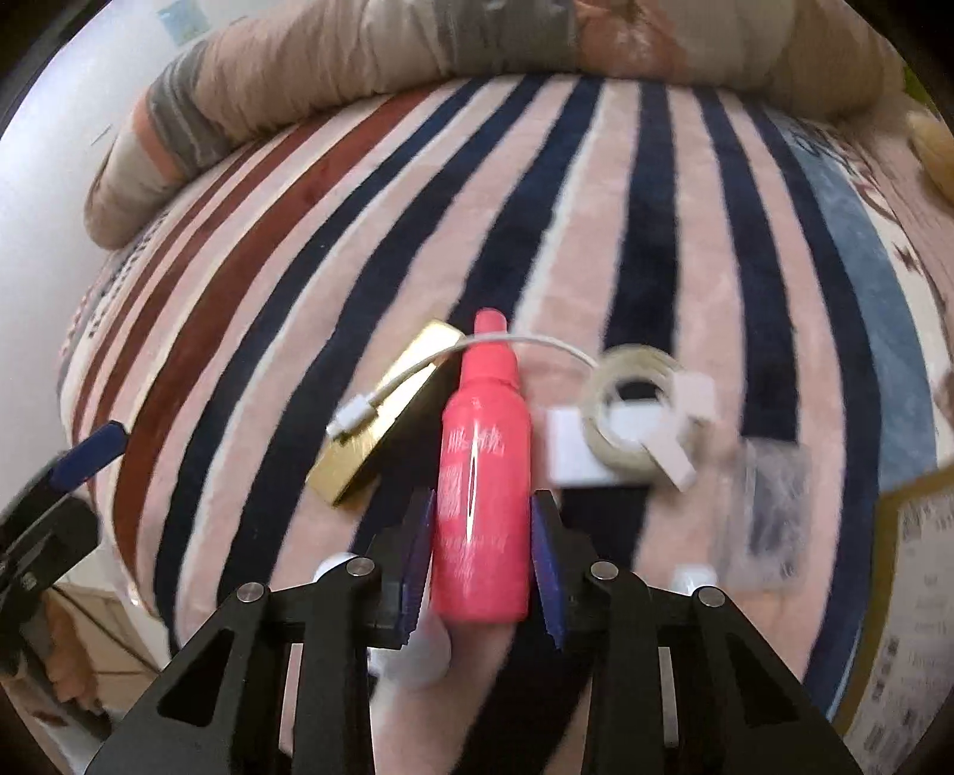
width across the pink plastic bottle: 0.03 metres
the striped plush bed blanket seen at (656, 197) vs the pink plastic bottle farther: the striped plush bed blanket
distance between the gold rectangular box seen at (382, 430) and the striped plush bed blanket: 0.20 metres
